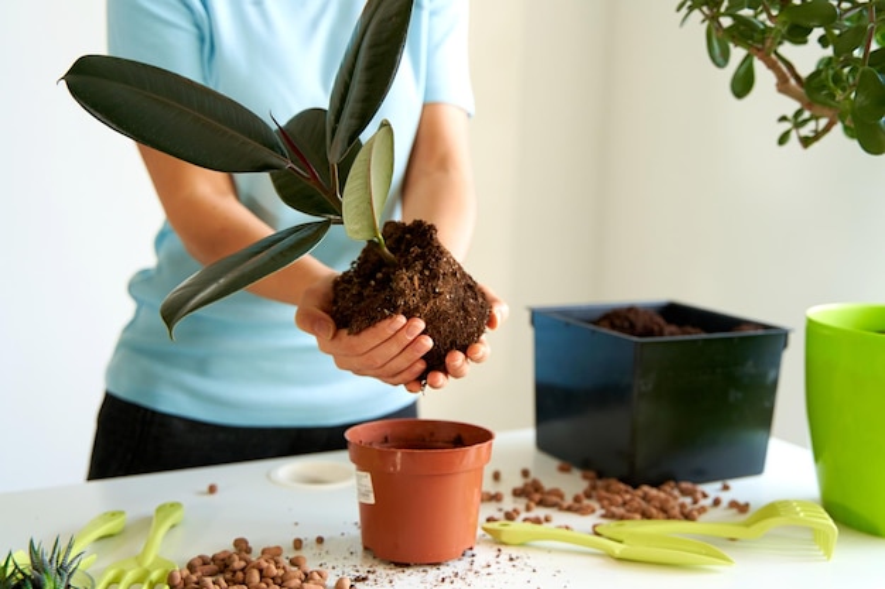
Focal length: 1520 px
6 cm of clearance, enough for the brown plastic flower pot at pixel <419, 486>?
Nope.
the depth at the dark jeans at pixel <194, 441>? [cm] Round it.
150 cm.
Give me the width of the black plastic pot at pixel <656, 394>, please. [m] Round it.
0.23 m.
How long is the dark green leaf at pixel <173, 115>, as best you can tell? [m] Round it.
0.17 m.
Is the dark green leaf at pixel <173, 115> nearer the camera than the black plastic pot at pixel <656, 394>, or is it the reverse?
The dark green leaf.
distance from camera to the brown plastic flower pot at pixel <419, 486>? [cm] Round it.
122 cm.
